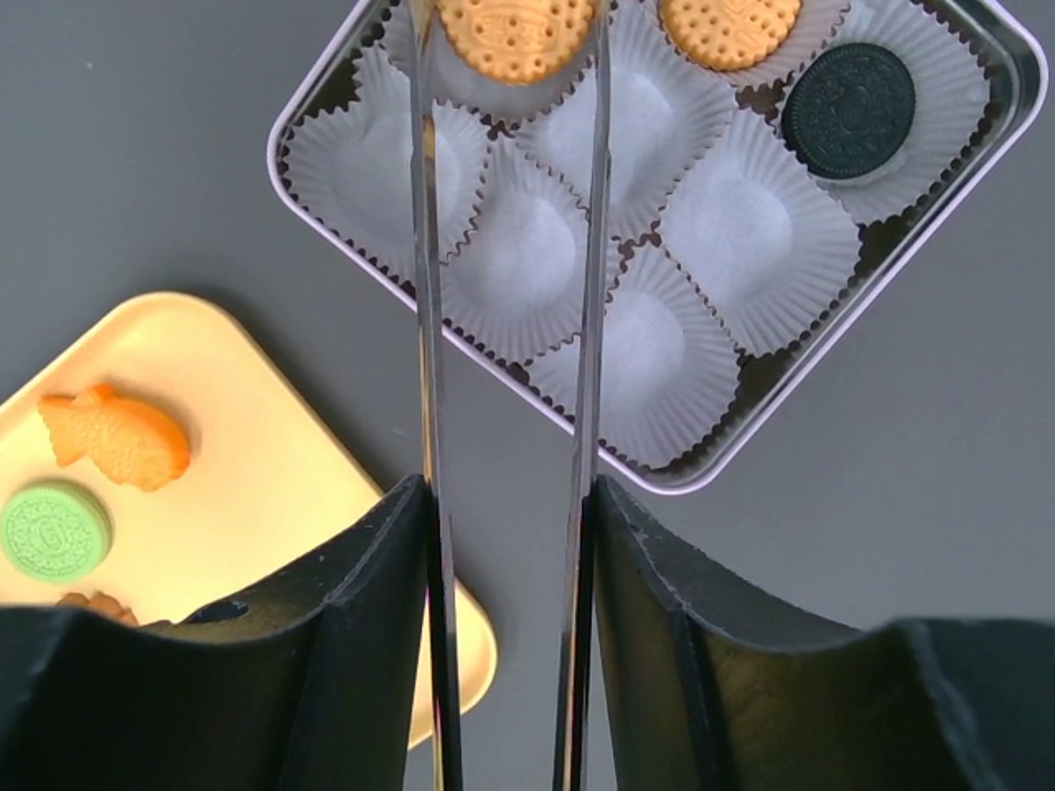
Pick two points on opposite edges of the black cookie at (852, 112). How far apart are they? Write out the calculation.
True span ≈ 4.4 cm
Edge pixels: (809, 69), (894, 154)
Apparent span = √((894 − 809)² + (154 − 69)²) = 120 px
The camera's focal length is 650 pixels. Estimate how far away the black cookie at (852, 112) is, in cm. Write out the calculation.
Depth = focal length × true span ÷ apparent span = 650 × 4.4 ÷ 120 = 23.8 cm
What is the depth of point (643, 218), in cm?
22.2
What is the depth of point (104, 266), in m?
0.254
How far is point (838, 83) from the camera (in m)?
0.228
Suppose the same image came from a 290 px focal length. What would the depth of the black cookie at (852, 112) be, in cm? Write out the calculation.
Depth = focal length × true span ÷ apparent span = 290 × 4.4 ÷ 120 = 10.6 cm
